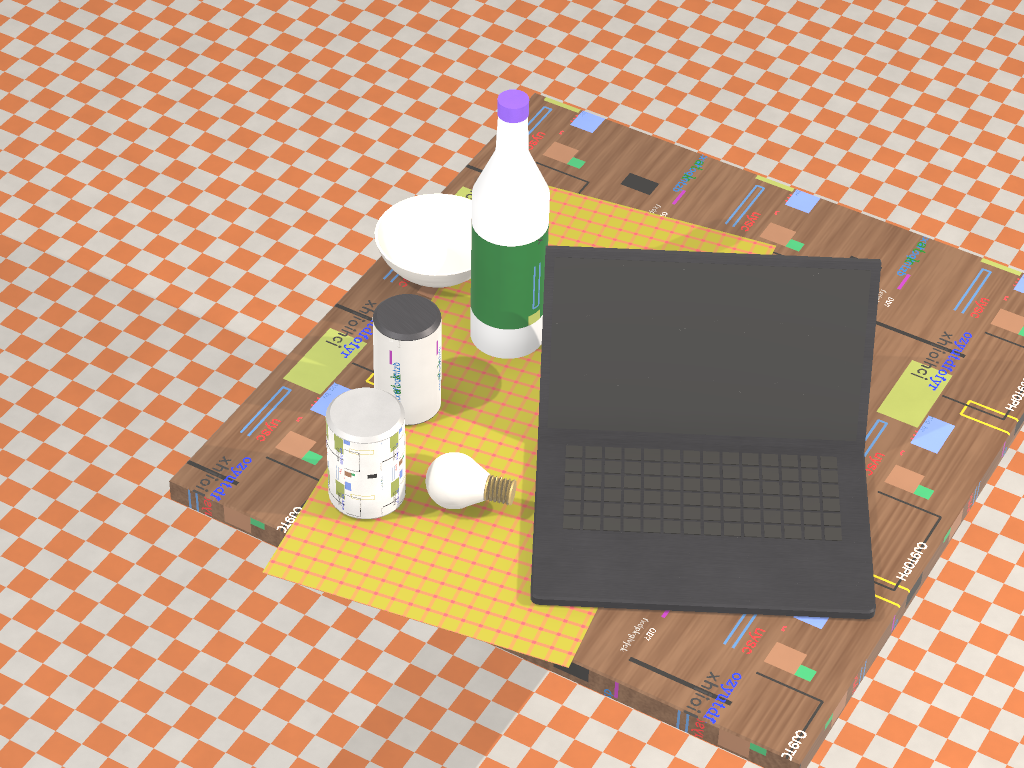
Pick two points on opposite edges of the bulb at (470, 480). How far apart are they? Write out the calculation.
True size ≈ 8.4 cm
Endpoints: (426, 480), (515, 480)
Size in the image = 515 − 426 = 89 px
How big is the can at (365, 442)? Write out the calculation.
True size ≈ 12.5 cm
Endpoints: (364, 388), (367, 518)
Size in the image = √((367 − 364)² + (518 − 388)²) = 130 px
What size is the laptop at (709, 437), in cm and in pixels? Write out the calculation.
True size ≈ 34.4 cm
Endpoints: (702, 611), (718, 252)
Size in the image = √((718 − 702)² + (611 − 252)²) = 359 px
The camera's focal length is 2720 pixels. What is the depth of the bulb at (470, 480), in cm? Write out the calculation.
Depth = focal length × true size / size in the image = 2720 × 8.4 / 89 = 256.7 cm
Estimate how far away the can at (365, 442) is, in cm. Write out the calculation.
Depth = focal length × true size / size in the image = 2720 × 12.5 / 130 = 261.5 cm
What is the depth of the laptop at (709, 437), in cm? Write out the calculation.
Depth = focal length × true size / size in the image = 2720 × 34.4 / 359 = 260.6 cm
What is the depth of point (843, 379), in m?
2.627
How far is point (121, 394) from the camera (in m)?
3.598
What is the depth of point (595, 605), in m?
2.512
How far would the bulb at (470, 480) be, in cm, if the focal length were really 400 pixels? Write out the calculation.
Depth = focal length × true size / size in the image = 400 × 8.4 / 89 = 37.8 cm
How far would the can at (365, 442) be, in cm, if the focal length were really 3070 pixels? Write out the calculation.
Depth = focal length × true size / size in the image = 3070 × 12.5 / 130 = 295.2 cm
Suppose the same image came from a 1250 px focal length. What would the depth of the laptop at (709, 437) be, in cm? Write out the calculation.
Depth = focal length × true size / size in the image = 1250 × 34.4 / 359 = 119.8 cm
